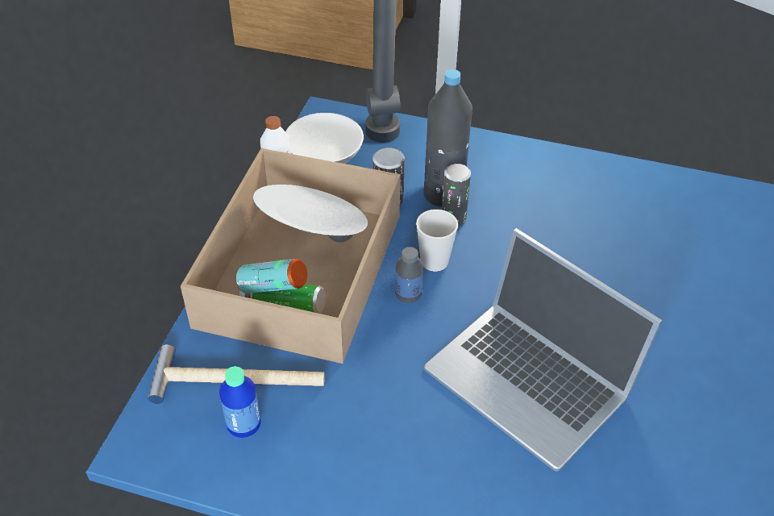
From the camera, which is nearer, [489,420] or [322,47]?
[489,420]

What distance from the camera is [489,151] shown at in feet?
6.699

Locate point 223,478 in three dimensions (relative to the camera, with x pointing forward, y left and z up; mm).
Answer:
(1464, 268, -362)

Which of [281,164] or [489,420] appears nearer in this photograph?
[489,420]

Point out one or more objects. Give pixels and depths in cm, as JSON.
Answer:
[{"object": "plate", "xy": [310, 210], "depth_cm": 178.4}, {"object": "cup", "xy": [435, 247], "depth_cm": 172.2}]

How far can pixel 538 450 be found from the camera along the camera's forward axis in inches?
58.72

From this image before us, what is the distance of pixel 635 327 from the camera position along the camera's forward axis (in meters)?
1.488

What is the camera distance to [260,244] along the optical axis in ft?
5.997

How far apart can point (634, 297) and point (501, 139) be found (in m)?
0.532

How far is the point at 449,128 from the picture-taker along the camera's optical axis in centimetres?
175.9

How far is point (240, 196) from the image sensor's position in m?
1.776

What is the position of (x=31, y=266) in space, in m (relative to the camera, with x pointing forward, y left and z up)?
(2.654, 1.057, -0.025)

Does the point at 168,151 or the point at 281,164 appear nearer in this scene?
the point at 281,164

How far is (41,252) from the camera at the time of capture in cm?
269.3

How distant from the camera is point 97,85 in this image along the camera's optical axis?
10.761 ft

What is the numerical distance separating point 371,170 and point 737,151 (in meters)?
1.757

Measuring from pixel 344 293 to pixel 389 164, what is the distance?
0.943 ft

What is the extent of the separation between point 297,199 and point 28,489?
1021 millimetres
